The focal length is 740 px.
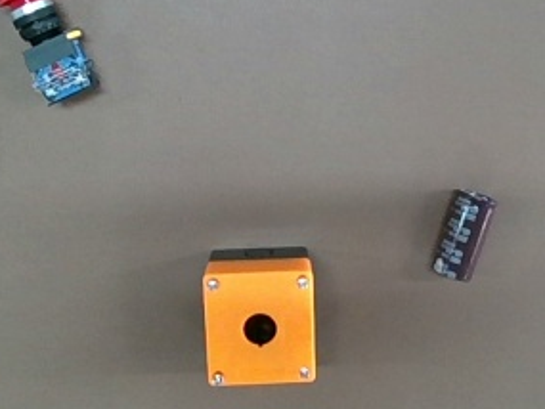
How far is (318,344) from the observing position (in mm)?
566

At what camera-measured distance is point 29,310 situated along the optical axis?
0.558 m

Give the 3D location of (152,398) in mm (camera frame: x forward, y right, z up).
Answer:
(574, -91, -147)

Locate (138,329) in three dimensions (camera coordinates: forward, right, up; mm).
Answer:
(562, -99, -93)

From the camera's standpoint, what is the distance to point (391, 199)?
542 millimetres

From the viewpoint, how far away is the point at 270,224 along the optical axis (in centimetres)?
54.5

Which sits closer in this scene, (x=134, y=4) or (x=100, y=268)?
(x=134, y=4)

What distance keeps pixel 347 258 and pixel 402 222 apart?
0.049 metres

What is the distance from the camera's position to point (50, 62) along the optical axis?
1.609ft

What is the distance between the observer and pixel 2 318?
1.835 ft

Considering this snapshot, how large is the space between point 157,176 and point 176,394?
169 mm

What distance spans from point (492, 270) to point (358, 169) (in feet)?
0.423

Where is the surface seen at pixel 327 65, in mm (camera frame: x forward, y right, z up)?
(520, 39, 99)

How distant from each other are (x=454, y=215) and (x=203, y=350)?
0.213 m

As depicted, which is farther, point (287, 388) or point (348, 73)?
point (287, 388)

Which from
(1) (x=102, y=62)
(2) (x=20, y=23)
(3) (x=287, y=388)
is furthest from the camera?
(3) (x=287, y=388)

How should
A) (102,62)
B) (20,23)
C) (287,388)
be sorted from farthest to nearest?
(287,388), (102,62), (20,23)

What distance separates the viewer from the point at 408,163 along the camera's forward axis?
0.536 metres

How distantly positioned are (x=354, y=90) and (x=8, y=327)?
1.015ft

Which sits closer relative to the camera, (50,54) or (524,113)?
(50,54)

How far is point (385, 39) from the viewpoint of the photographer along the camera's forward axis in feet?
1.695

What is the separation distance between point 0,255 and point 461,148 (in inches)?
13.57

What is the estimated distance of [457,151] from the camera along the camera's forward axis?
534 millimetres
